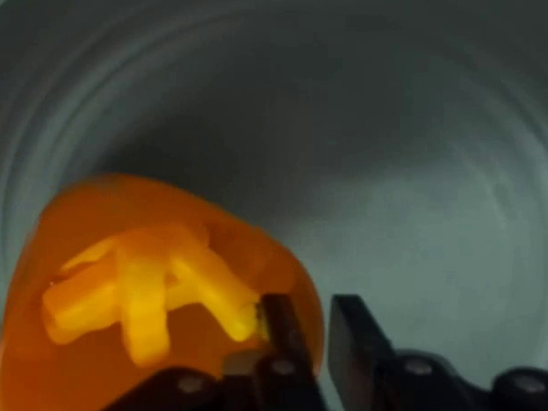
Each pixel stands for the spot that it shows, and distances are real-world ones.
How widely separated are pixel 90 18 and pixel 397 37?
0.283ft

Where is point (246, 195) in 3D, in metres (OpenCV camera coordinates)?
(-0.010, -0.003, 0.222)

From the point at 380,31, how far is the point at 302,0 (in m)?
0.02

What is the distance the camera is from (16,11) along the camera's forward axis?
16.8 cm

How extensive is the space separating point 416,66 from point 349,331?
87 millimetres

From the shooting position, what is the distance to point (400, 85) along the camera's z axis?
0.20 m

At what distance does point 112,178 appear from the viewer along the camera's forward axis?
20.6 cm

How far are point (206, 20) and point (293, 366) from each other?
11.1cm

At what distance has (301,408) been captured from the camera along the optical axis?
10.7cm

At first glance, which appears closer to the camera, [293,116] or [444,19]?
[444,19]

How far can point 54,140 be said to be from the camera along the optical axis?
21.0cm

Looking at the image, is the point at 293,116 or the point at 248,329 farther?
the point at 293,116

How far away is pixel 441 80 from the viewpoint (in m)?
0.20

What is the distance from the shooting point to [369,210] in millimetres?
222

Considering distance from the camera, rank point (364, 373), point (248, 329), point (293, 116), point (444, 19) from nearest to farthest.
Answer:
point (364, 373) < point (248, 329) < point (444, 19) < point (293, 116)

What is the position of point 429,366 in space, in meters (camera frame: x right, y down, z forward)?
(0.030, 0.031, 0.132)

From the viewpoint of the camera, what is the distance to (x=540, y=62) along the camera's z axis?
194 millimetres
